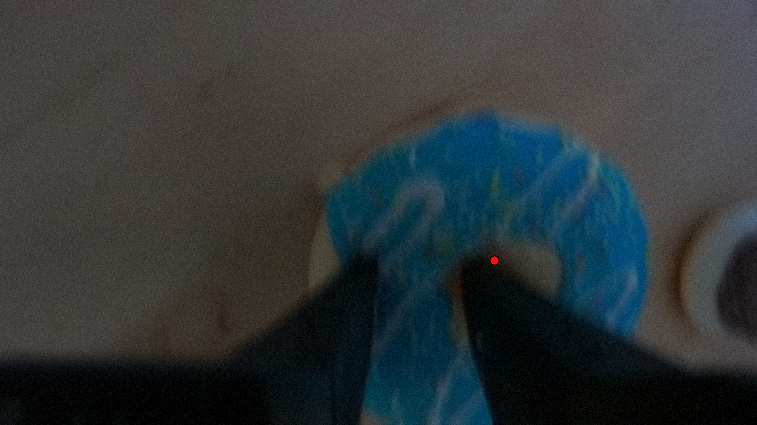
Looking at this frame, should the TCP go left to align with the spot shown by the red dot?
No.

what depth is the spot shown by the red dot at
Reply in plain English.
In this image, the depth of the spot shown by the red dot is roughly 98 millimeters.

